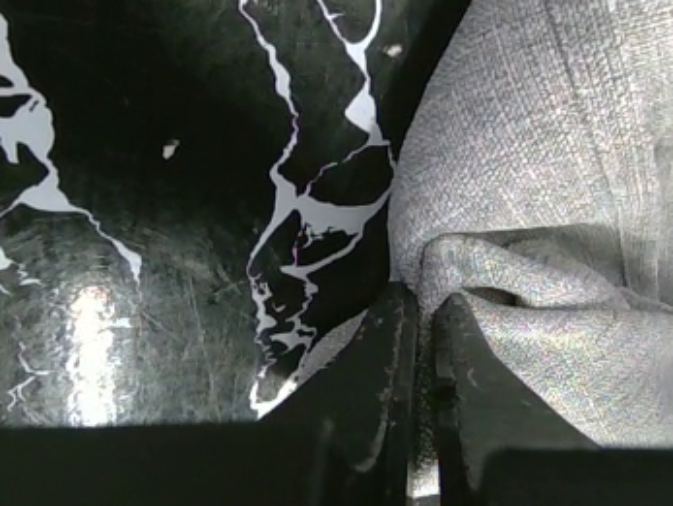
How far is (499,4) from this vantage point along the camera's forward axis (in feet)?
0.405

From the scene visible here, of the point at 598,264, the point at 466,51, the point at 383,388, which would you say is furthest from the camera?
the point at 598,264

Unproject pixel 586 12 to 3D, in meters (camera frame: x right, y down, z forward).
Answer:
(0.043, -0.042, 0.125)

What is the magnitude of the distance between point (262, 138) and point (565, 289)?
0.244 ft

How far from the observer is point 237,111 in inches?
4.66

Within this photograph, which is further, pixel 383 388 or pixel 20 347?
pixel 20 347

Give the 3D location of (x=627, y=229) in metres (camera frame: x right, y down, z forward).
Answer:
(0.068, -0.005, 0.171)

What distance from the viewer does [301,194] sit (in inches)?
5.30

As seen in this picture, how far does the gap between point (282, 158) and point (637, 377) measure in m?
0.106

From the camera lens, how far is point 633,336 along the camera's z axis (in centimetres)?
17.3

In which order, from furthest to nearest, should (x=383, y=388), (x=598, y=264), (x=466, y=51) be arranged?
(x=598, y=264)
(x=466, y=51)
(x=383, y=388)

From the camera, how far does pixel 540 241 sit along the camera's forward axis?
0.157 meters

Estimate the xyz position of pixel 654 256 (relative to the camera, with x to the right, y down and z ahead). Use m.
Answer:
(0.085, 0.001, 0.194)

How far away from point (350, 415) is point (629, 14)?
0.292ft

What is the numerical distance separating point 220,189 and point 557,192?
0.065 metres

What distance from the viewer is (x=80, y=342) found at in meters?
0.132

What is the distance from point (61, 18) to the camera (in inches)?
3.87

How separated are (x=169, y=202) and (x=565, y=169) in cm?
7.3

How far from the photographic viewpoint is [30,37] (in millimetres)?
98

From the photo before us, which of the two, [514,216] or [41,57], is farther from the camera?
[514,216]

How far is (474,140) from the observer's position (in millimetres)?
132

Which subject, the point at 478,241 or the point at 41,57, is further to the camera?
the point at 478,241

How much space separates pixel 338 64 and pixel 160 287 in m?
0.048
